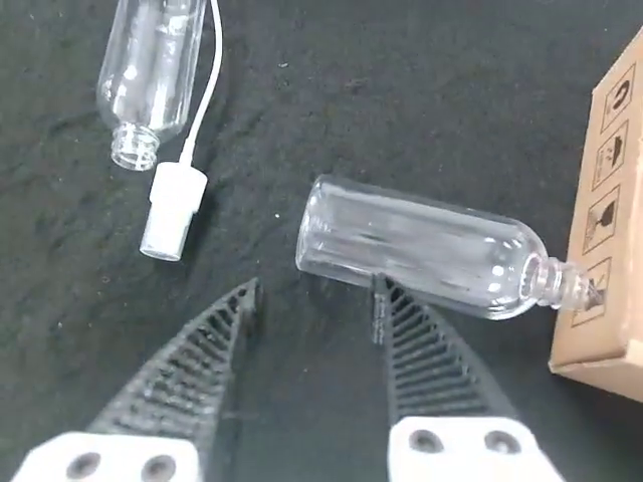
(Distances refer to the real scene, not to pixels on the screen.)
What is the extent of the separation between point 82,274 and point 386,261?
0.138 m

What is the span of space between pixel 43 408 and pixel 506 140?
238 millimetres

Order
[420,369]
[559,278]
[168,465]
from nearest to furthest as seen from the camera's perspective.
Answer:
[168,465] → [420,369] → [559,278]

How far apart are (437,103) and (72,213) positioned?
0.186 metres

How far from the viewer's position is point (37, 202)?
220 mm

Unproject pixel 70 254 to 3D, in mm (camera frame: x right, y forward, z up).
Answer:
(-119, 210, -6)

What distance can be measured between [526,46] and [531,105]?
3.7cm

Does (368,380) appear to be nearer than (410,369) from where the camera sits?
No

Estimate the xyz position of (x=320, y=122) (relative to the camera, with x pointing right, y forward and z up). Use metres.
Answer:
(-0.004, 0.229, 0.060)

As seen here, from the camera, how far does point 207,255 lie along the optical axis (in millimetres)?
208

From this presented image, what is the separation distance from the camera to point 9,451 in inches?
6.97

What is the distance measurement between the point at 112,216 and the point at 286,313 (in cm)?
9.8

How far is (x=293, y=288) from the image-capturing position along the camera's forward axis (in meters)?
0.198

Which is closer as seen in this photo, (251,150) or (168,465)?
(168,465)

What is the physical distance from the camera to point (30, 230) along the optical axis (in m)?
0.215

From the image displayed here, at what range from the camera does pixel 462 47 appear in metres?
0.241

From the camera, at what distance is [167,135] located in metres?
0.229

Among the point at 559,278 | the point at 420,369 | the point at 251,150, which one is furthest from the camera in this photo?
the point at 251,150

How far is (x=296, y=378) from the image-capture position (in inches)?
7.16

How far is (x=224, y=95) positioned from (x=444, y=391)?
194 millimetres

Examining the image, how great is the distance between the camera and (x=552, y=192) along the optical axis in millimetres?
214

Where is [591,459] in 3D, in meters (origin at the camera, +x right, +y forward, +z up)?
(0.100, 0.172, -0.083)

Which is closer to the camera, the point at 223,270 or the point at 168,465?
the point at 168,465
